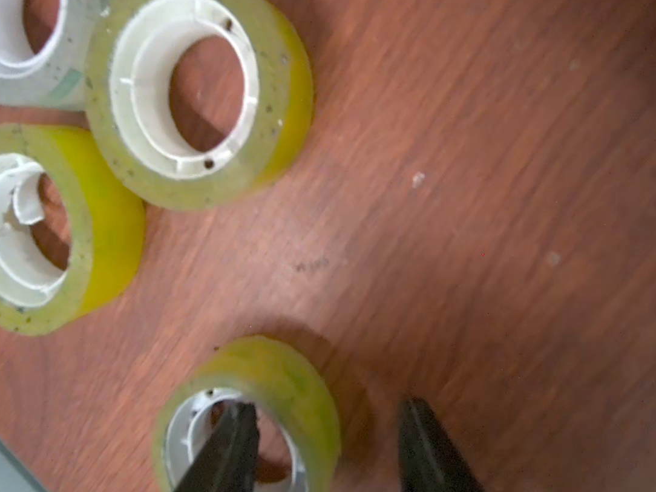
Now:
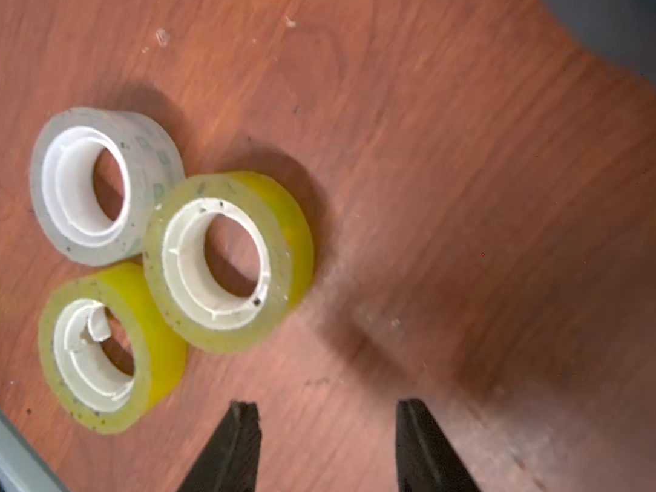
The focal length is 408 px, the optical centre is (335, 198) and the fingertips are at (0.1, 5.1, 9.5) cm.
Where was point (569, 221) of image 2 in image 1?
out of view
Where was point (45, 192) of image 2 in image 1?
out of view
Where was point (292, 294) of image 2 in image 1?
[285, 140]
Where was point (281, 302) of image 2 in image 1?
[271, 136]
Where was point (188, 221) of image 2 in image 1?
[147, 36]
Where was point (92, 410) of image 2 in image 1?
[14, 306]
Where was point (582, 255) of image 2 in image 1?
out of view
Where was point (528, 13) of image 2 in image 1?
out of view
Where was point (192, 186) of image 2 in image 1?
out of view
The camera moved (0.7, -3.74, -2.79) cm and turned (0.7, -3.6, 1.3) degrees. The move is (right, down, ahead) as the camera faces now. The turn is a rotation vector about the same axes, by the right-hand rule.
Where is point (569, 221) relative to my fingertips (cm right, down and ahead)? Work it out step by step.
Same point in image 1: out of view, so can't triangulate
Depth by eye ≈ 10.2 cm
Right of the camera = (x − centre x) × depth / focal length = (569 − 335) × 10.2 / 408 = 5.8 cm
Down from the camera = (y − centre y) × depth / focal length = (221 − 198) × 10.2 / 408 = 0.6 cm
From the fingertips = (right, down, depth) − fingertips = (5.8, 0.6, 10.2) − (0.1, 5.1, 9.5) = (5.7, -4.5, 0.7) cm
Between the fingers? no
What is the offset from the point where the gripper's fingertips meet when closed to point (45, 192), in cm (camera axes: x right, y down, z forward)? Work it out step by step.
Same point in image 1: out of view, so can't triangulate
Depth by eye ≈ 13.2 cm
Right of the camera = (x − centre x) × depth / focal length = (45 − 335) × 13.2 / 408 = -9.4 cm
Down from the camera = (y − centre y) × depth / focal length = (192 − 198) × 13.2 / 408 = -0.2 cm
From the fingertips = (right, down, depth) − fingertips = (-9.4, -0.2, 13.2) − (0.1, 5.1, 9.5) = (-9.5, -5.3, 3.7) cm
Between the fingers? no
